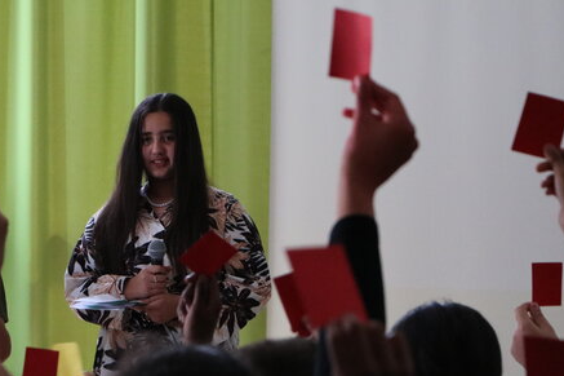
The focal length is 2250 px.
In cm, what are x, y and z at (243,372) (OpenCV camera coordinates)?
(-4, 17, 211)

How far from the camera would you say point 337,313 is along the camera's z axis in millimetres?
1868

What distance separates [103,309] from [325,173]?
2.65 meters

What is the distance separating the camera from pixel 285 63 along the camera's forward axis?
815 centimetres

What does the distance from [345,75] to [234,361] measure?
2.01 ft

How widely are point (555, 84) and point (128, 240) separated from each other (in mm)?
2670

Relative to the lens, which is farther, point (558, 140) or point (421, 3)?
point (421, 3)

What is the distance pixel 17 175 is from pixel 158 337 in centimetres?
267

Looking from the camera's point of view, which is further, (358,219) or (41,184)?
(41,184)

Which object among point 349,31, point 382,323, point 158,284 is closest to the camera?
point 382,323

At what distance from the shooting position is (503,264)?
8.04 metres

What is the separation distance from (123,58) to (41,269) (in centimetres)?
86

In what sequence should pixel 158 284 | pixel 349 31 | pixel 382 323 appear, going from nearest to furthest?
pixel 382 323
pixel 349 31
pixel 158 284

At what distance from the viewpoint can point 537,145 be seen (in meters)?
3.12

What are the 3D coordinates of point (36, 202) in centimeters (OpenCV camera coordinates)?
(-89, 5, 813)

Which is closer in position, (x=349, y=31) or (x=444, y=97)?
(x=349, y=31)

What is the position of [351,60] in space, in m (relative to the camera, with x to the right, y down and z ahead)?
(0.08, -0.15, 2.67)

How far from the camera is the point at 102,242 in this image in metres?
5.87

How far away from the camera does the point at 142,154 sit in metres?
6.09

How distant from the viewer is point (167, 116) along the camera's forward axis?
239 inches

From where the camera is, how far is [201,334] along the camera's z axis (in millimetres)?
3402

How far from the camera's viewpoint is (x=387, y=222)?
26.6 ft

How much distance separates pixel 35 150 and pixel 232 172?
0.77m
